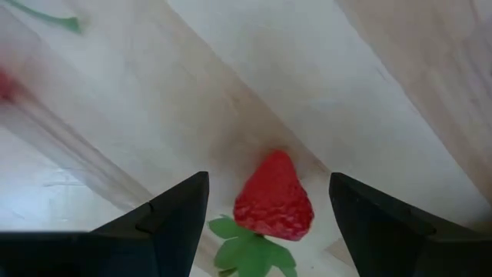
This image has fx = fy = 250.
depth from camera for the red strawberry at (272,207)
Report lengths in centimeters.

9 centimeters

